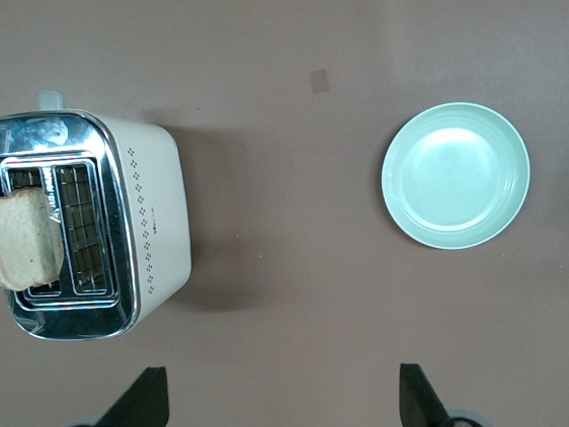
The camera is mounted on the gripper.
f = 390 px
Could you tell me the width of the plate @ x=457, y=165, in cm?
around 20 centimetres
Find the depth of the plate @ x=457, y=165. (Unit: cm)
around 55 centimetres
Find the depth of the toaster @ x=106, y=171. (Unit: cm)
around 40 centimetres
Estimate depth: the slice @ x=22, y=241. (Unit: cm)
around 40 centimetres
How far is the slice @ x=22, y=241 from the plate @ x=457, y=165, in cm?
around 53 centimetres
